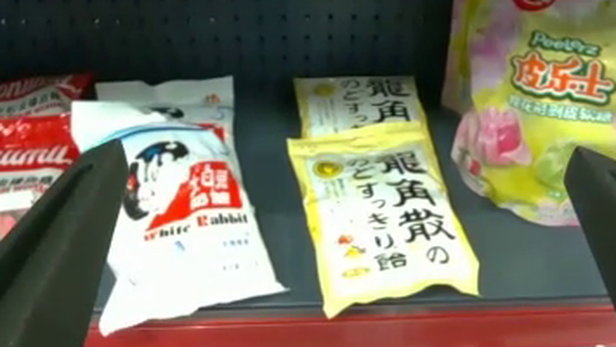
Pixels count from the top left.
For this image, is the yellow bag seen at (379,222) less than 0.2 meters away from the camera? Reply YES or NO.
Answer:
NO.
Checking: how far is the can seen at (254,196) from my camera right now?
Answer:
I can't answer that: there isn't a can in the photo.
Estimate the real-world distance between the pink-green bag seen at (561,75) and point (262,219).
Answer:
0.252 meters.
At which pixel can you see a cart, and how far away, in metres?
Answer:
I can't spot any cart.
